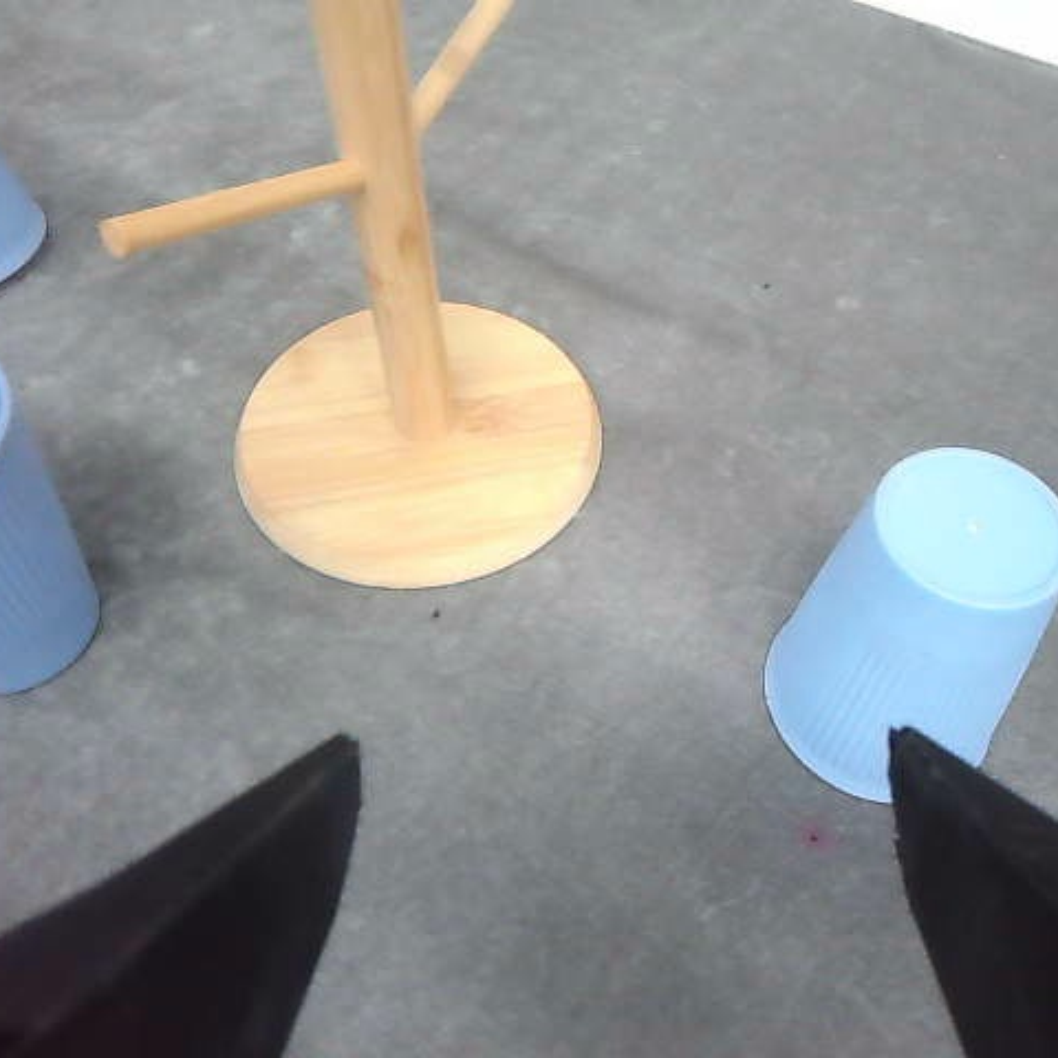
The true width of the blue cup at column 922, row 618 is 6.7 cm.
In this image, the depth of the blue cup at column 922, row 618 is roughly 27.9 cm.
